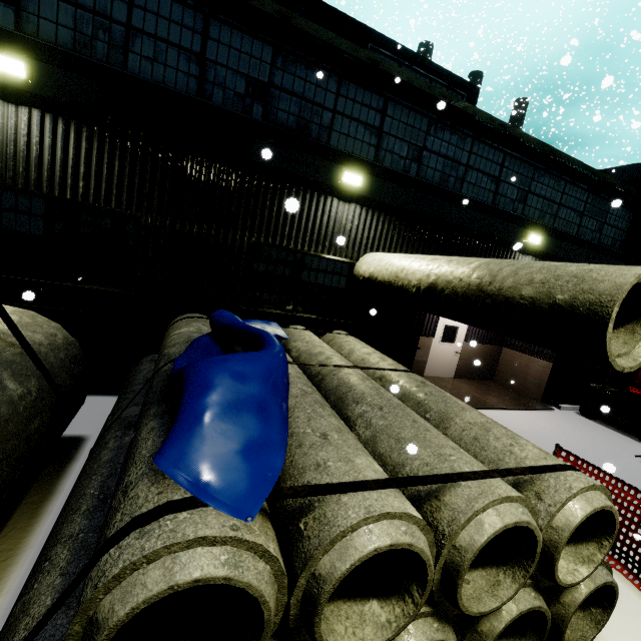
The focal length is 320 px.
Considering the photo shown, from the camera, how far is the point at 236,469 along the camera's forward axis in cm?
197

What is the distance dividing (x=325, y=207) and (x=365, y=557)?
6.62 m

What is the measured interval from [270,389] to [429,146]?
7.84 metres

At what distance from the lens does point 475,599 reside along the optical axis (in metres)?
2.53

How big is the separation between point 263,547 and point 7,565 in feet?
10.1

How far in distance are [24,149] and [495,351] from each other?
14.8m

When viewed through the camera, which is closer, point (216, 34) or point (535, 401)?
point (216, 34)

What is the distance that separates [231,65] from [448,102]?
4.94m

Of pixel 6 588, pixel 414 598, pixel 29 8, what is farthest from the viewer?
pixel 29 8

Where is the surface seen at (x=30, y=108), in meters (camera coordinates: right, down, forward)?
(-4.65, -3.40, 5.14)

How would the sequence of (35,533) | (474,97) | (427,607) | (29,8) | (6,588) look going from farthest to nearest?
(474,97), (29,8), (35,533), (6,588), (427,607)

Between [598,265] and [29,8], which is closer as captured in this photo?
[598,265]

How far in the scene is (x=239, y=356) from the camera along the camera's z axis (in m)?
2.74

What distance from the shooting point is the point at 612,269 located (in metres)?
3.21

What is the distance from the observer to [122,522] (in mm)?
1752

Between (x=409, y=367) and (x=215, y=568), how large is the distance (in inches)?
319

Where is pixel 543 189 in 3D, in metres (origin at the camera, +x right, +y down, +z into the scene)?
(6.67, -3.91, 9.59)

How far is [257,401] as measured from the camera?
8.02ft

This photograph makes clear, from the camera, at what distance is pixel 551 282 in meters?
3.57

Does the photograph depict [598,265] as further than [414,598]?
Yes

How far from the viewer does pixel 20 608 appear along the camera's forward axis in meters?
2.06

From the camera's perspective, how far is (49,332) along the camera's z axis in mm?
4207

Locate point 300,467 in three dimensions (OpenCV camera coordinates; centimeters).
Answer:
(-15, 113, 247)
